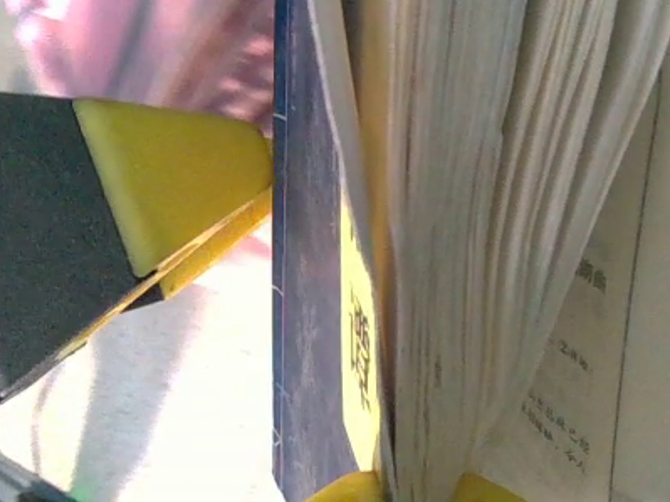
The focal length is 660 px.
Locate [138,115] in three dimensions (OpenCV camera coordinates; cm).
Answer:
(-3.7, -2.6, 13.1)

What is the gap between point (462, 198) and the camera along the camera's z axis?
7.2 cm

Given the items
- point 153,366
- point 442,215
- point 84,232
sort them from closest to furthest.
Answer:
point 442,215 < point 84,232 < point 153,366

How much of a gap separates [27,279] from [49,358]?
1.6 centimetres

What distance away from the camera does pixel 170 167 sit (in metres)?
0.132

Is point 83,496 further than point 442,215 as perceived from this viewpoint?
Yes

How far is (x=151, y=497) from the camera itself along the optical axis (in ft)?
1.549

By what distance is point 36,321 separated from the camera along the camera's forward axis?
0.427ft

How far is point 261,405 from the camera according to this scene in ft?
1.265

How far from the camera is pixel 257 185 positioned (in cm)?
14.8

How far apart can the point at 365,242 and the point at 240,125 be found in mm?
82

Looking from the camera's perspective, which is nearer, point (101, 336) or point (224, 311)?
point (224, 311)

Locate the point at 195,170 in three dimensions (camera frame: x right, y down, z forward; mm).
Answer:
(-27, -16, 136)

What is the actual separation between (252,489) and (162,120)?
1.004ft

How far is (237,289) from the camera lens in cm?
40.5

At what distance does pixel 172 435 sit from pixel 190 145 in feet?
1.178

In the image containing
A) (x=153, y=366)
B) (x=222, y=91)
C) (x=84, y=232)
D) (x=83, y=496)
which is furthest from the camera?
(x=83, y=496)

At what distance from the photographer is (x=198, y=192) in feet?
0.445

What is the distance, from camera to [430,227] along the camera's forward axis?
0.233ft

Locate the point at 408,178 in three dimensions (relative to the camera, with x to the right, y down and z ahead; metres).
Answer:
(0.008, -0.008, 0.069)

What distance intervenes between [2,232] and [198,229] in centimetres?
3.5

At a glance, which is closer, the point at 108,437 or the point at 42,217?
the point at 42,217
